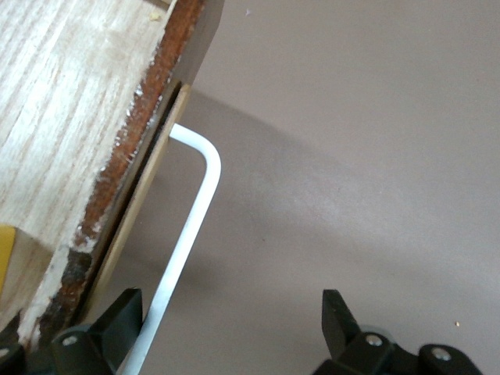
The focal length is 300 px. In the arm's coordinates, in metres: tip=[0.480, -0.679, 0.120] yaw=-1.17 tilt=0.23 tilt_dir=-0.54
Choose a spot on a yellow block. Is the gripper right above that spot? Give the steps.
Yellow block: pixel (8, 232)
Spot straight below the gripper: (216, 262)
Offset right in the image ~ -0.118 m
Offset up in the image ~ 0.042 m
Image right, in the arm's axes = (cos(yaw), sin(yaw)) = (cos(-1.17), sin(-1.17)) = (0.390, -0.921)
Image up, in the arm's axes = (-sin(yaw), cos(yaw)) = (0.921, 0.390)
Move = offset right * image right + offset up * image up = -0.118 * (0.390, -0.921) + 0.042 * (0.921, 0.390) = (-0.007, 0.125) m
New position = tip + move = (0.480, -0.679) + (-0.007, 0.125) = (0.473, -0.554) m
Length of the move = sqrt((-0.007)**2 + 0.125**2) = 0.125 m
Lined up (within 0.02 m)? 0.125 >= 0.02, so no
